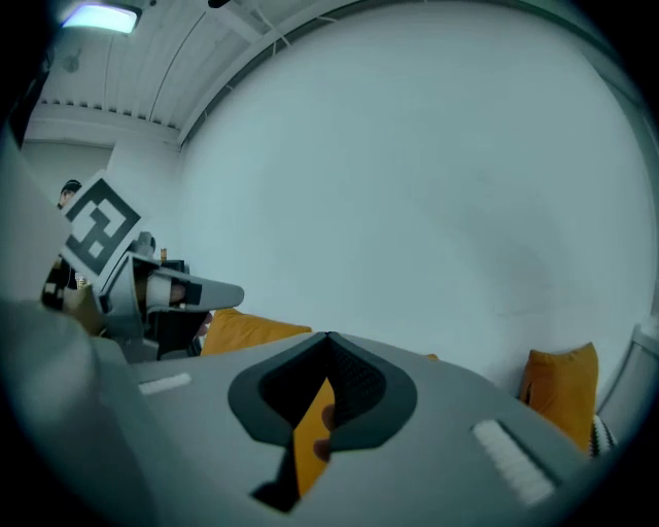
### Report the depth value at the point at (x=296, y=222). I need it in meters.
It's 0.540 m away.

### Is the distance from the camera to the point at (x=275, y=246) smaller than the distance from the camera to the point at (x=328, y=174)?
no

### 0.4 m — is the point at (x=259, y=121) closer than that to the camera?
no

